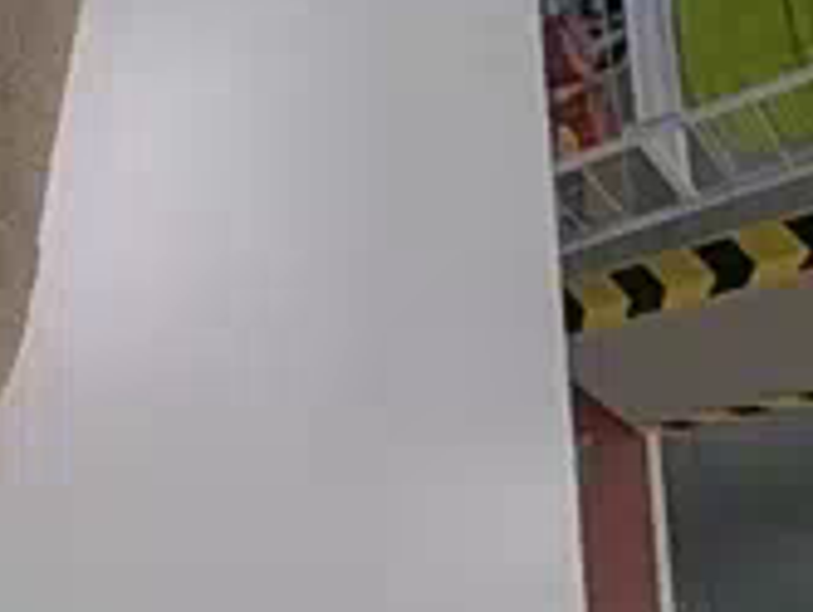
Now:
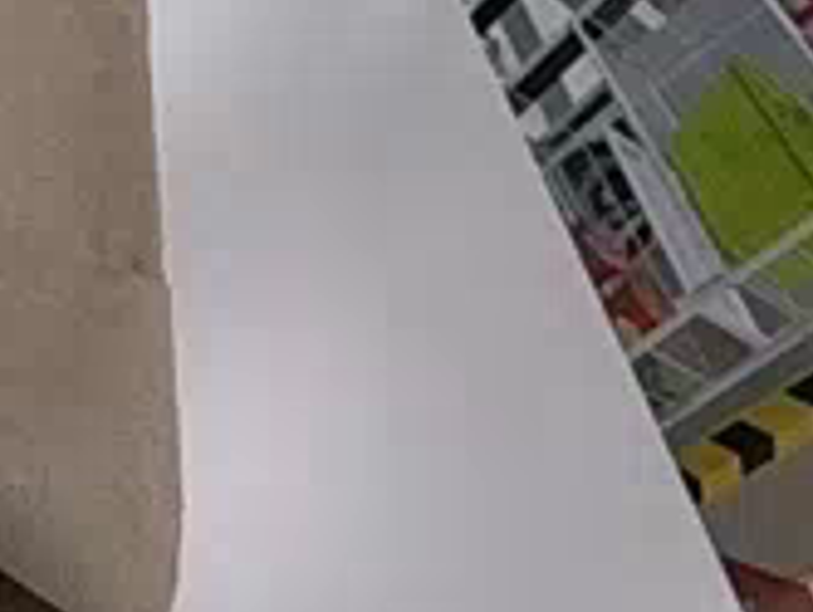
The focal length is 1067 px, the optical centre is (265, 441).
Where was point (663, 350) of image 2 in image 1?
[594, 171]
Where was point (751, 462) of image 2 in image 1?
[638, 307]
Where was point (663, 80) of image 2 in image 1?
out of view
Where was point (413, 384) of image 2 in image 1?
[328, 98]
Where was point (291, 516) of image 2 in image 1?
[158, 188]
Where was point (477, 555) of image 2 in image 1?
[338, 288]
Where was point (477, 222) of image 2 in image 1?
out of view
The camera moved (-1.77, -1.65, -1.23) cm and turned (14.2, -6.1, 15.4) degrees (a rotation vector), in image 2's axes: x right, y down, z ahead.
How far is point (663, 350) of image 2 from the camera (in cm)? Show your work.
Same point in image 1: (594, 171)
Lens distortion: small
Corrected for the turn = (594, 171) rotated by (-14.2, 6.1, -15.4) degrees = (656, 342)
Shift in y = 342 - 350 = -8 px, too small to triangulate
Depth by eye: about 207.3 cm
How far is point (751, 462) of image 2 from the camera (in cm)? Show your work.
Same point in image 1: (638, 307)
Lens distortion: small
Corrected for the turn = (638, 307) rotated by (-14.2, 6.1, -15.4) degrees = (749, 457)
Shift in y = 457 - 462 = -5 px, too small to triangulate
Depth by eye: about 235.4 cm
